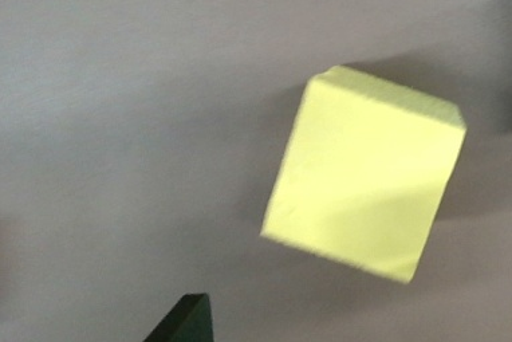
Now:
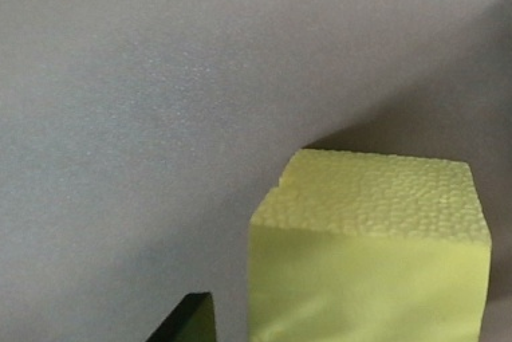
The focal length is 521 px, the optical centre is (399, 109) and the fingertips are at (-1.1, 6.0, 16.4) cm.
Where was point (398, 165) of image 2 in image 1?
[409, 90]
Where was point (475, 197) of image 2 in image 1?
[460, 117]
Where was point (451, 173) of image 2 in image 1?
[445, 103]
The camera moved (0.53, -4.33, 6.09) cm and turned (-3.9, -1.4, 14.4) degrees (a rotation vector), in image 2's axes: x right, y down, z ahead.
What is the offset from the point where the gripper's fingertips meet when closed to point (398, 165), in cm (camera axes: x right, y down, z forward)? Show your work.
Match in image 1: (409, 90)
Lens distortion: small
With the camera's turn undone = (409, 90) rotated by (3.9, 1.4, -14.4) degrees = (412, 51)
Shift in y = 51 - 165 = -114 px
Pixels from centre = 51 - 109 = -58 px
Depth = (focal length · move down - pixels from centre · move ahead) / shift = (521 · (-4.33) - (-58) · 6.09) / (-114) = (-2255.93 - (-353.22)) / (-114) = -1902.71 / (-114) = 16.7 cm
Right of the camera = (x - centre x) · depth / focal length = (398 - 399) · 16.7 / 521 = 0.0 cm
Down from the camera = (y - centre y) · depth / focal length = (165 - 109) · 16.7 / 521 = 1.8 cm
From the fingertips = (right, down, depth) - fingertips = (0.0, 1.8, 16.7) - (-1.1, 6.0, 16.4) = (1.1, -4.2, 0.3) cm
Between the fingers? no
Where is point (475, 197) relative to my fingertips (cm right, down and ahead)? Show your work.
Match in image 1: (460, 117)
Lens distortion: small
With the camera's turn undone = (460, 117) rotated by (3.9, 1.4, -14.4) degrees = (469, 65)
Shift in y = 65 - 197 = -132 px
Pixels from centre = 65 - 109 = -44 px
Depth = (focal length · move down - pixels from centre · move ahead) / shift = (521 · (-4.33) - (-44) · 6.09) / (-132) = (-2255.93 - (-267.96)) / (-132) = -1987.97 / (-132) = 15.1 cm
Right of the camera = (x - centre x) · depth / focal length = (475 - 399) · 15.1 / 521 = 2.2 cm
Down from the camera = (y - centre y) · depth / focal length = (197 - 109) · 15.1 / 521 = 2.6 cm
From the fingertips = (right, down, depth) - fingertips = (2.2, 2.6, 15.1) - (-1.1, 6.0, 16.4) = (3.3, -3.4, -1.3) cm
Between the fingers? no
